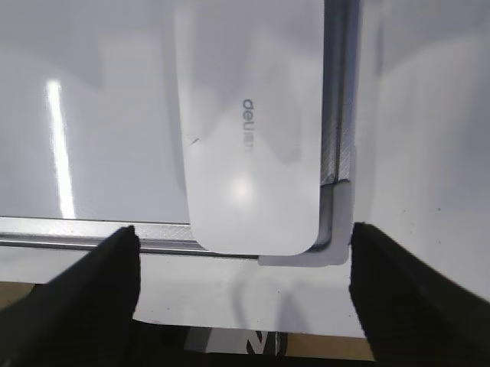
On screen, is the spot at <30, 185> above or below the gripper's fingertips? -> above
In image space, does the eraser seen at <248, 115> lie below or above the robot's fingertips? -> above
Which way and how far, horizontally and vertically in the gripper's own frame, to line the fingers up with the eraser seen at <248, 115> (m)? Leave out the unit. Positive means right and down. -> [0.003, -0.027]
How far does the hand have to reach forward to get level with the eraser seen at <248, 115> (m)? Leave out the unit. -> 0.057
